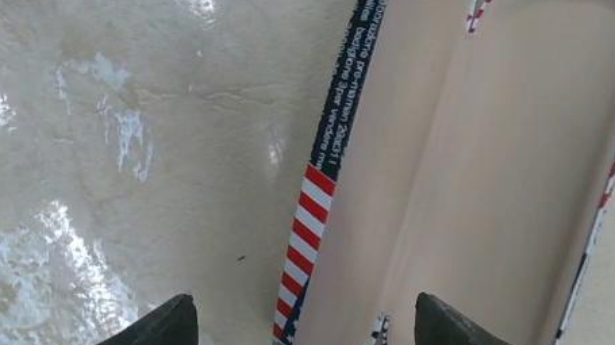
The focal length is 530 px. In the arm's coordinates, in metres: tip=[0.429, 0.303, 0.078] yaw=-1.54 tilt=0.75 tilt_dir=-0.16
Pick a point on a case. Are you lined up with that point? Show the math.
Case: pixel (503, 167)
Going straight down, the gripper lands at: (300, 298)
Offset right in the picture ≈ 0.089 m
Offset up in the picture ≈ 0.039 m
Picture right, in the arm's axes = (cos(yaw), sin(yaw)) = (cos(-1.54), sin(-1.54)) = (0.031, -1.000)
Picture up, in the arm's axes = (-sin(yaw), cos(yaw)) = (1.000, 0.031)
Move = offset right × picture right + offset up × picture up = 0.089 × (0.031, -1.000) + 0.039 × (1.000, 0.031) = (0.042, -0.088) m
Target = tip + move = (0.429, 0.303) + (0.042, -0.088) = (0.471, 0.215) m
Distance to move = √(0.042² + (-0.088)²) = 0.098 m
Lined up (within 0.02 m)? 0.098 ≥ 0.02, so no
